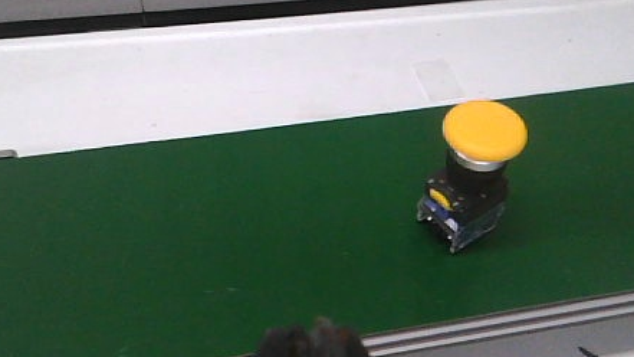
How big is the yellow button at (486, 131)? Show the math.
Real span ~ 3.7 cm
Endpoints: (443, 131), (526, 131)
Span in the image = 526 - 443 = 83 px
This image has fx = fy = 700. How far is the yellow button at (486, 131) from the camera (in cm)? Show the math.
Depth = focal length * real span / span in the image = 700 * 3.7 / 83 = 31.2 cm
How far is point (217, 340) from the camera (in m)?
0.333
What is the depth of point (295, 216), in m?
0.383
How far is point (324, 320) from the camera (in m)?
0.343
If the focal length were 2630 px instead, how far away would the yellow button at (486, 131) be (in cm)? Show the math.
Depth = focal length * real span / span in the image = 2630 * 3.7 / 83 = 117.2 cm
